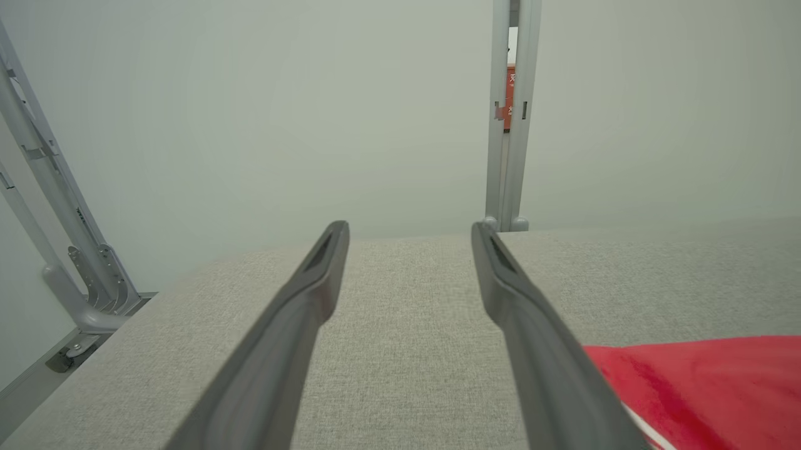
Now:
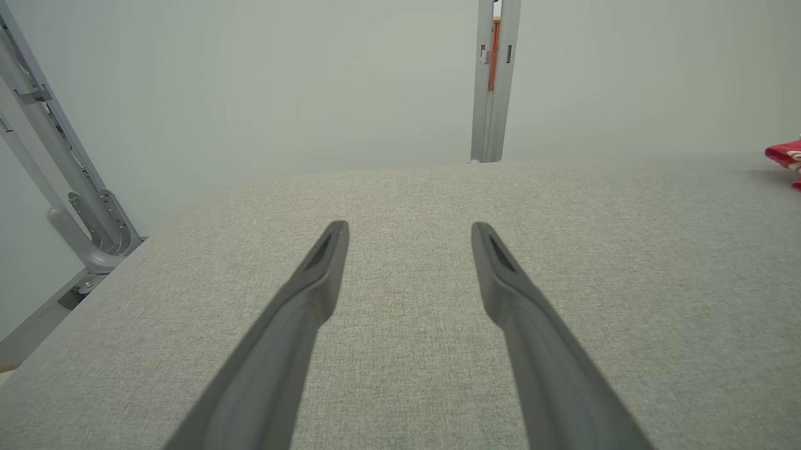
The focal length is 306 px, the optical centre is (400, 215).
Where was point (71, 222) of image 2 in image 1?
[66, 279]
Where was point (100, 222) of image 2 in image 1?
[97, 277]
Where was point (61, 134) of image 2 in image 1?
[64, 188]
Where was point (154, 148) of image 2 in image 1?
[156, 204]
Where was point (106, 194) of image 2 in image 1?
[106, 249]
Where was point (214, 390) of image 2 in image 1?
on the gripper
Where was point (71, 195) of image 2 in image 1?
[71, 249]
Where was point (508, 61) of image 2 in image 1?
[523, 118]
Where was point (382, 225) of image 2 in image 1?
[383, 334]
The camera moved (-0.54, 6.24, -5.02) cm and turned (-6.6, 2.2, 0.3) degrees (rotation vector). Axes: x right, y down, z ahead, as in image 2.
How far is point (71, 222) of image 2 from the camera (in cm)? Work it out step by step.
Match in image 1: (66, 279)
Lens distortion: too large to triangulate
Estimated depth ≈ 71.8 cm
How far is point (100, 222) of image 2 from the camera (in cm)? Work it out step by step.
Match in image 1: (97, 277)
Lens distortion: too large to triangulate
Estimated depth ≈ 82.6 cm
